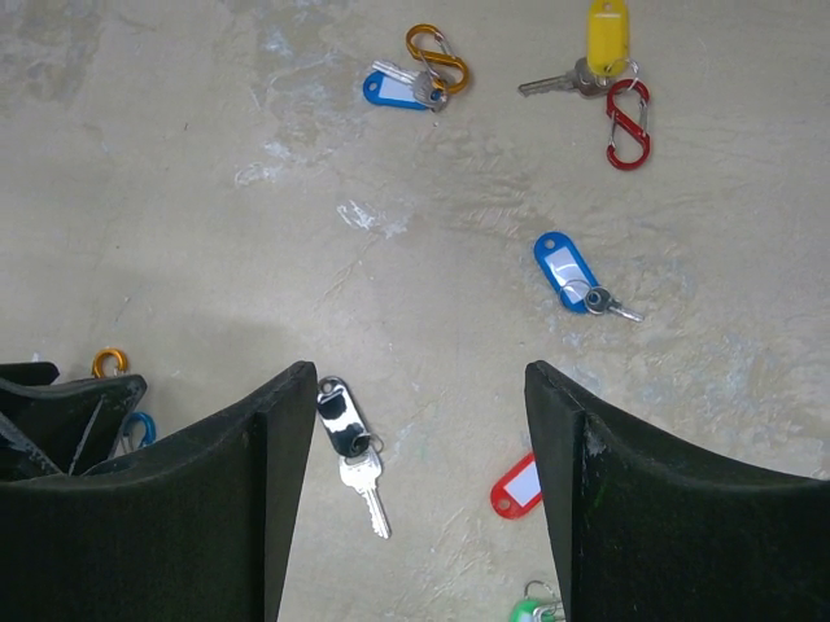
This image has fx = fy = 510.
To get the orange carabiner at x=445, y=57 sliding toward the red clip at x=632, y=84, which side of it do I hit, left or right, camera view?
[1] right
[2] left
[2] left
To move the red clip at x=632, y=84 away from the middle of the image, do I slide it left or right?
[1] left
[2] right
[2] right
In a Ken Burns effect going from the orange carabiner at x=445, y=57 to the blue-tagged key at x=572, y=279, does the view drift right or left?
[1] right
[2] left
[1] right
